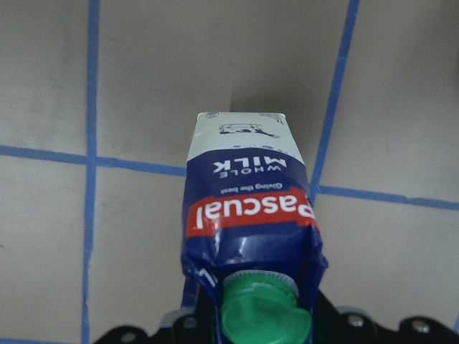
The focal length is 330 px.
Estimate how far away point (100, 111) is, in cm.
33.0
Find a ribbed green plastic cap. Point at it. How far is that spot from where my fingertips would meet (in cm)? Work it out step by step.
Where the fingertips would meet: pixel (255, 292), depth ≈ 16.0 cm
Ribbed green plastic cap: pixel (260, 313), depth ≈ 12.1 cm
Ahead = object depth - fingertip depth = 12.1 - 16.0 = -3.9 cm
Right of the fingertips ≈ -0.1 cm
Down from the fingertips ≈ -0.6 cm
Distance = √(ahead² + right² + down²) = √((-3.9)² + (-0.1)² + (-0.6)²) = 3.9 cm
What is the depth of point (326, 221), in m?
0.384
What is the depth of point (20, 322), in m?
0.397
